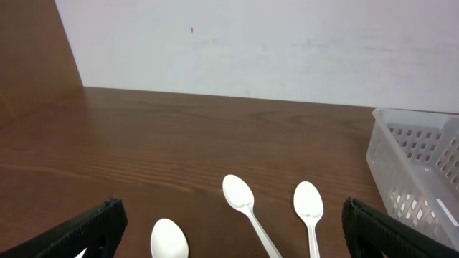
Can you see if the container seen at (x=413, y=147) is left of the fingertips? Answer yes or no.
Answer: no
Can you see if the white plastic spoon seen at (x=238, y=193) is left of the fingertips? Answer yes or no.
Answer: no
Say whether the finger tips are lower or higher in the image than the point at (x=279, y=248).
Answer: higher
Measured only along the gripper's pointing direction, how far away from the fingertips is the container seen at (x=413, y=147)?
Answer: 23 centimetres
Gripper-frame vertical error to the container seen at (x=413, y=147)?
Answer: 11 centimetres down
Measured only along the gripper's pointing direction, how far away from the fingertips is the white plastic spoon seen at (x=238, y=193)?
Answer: 17 centimetres
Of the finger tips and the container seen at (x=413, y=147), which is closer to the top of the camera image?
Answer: the container seen at (x=413, y=147)
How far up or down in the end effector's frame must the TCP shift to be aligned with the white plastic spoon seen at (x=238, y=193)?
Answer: 15 centimetres down
